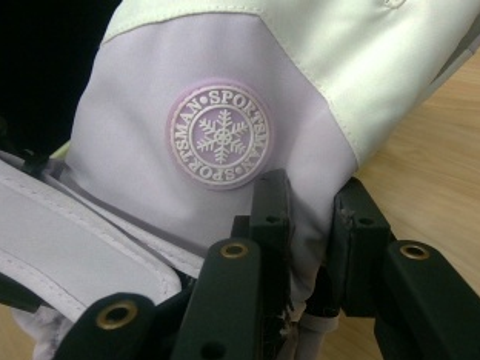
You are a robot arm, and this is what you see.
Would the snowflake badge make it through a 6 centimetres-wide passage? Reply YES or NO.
YES
